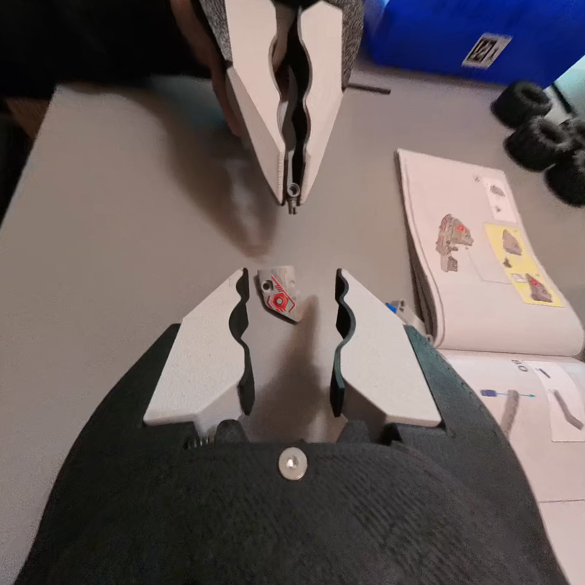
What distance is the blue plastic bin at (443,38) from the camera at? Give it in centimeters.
27.2 cm

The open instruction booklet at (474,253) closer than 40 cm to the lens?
yes

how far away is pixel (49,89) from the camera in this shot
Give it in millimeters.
215 mm

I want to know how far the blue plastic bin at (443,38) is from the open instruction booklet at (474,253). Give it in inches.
10.1 in

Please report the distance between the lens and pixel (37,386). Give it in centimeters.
13.1 cm

